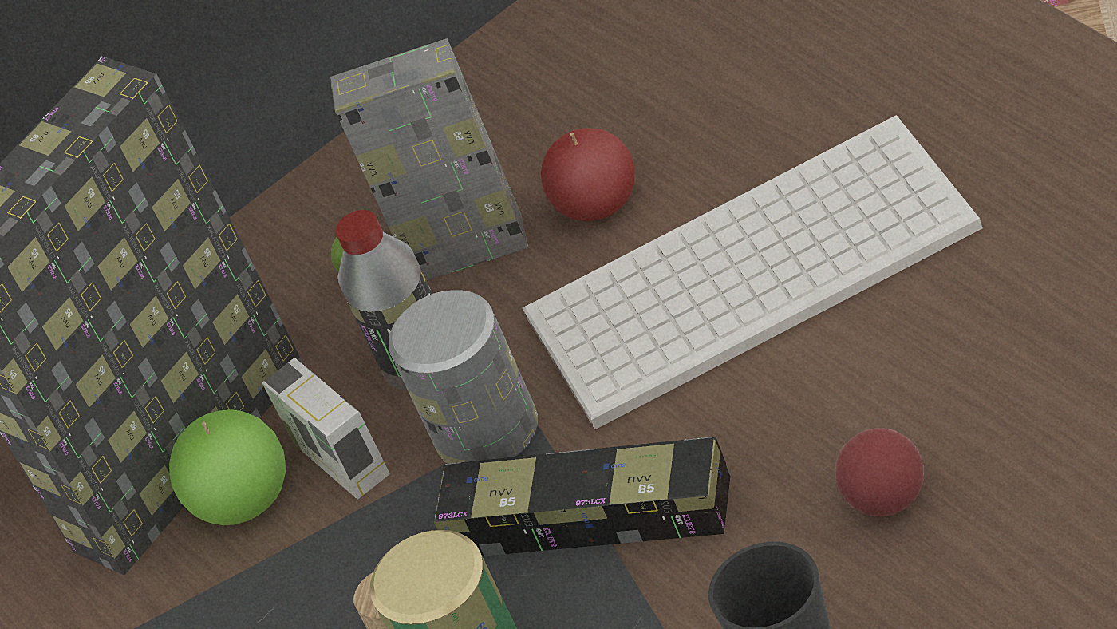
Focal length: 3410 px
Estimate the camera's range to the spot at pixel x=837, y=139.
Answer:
2.45 meters
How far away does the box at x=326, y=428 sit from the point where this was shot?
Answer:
2.30 meters
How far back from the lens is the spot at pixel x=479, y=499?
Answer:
2.25 meters
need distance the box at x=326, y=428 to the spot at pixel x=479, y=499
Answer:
0.12 meters
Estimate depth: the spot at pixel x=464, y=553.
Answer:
2.12 meters
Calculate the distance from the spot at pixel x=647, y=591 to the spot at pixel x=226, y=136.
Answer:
0.66 meters
